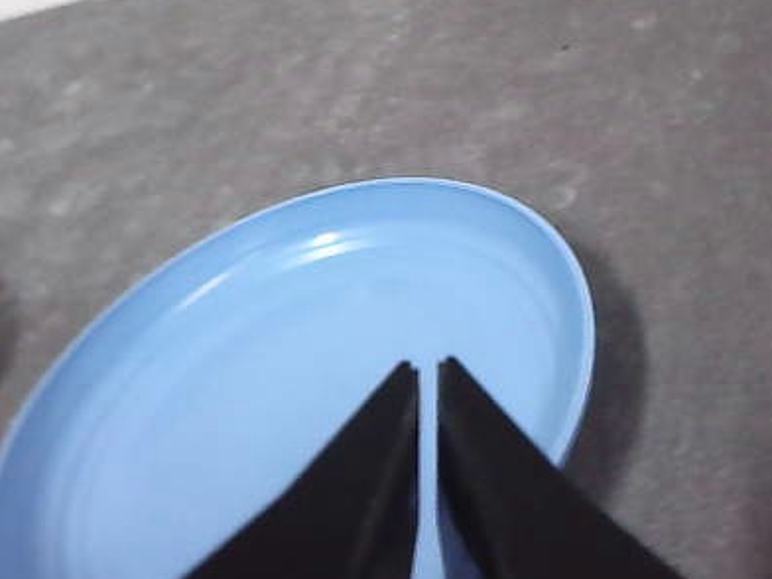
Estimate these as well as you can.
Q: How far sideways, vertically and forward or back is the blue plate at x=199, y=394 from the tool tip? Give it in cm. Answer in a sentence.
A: For the tool tip to get to the blue plate, move it 8.1 cm to the left, 11.6 cm down and 16.5 cm forward.
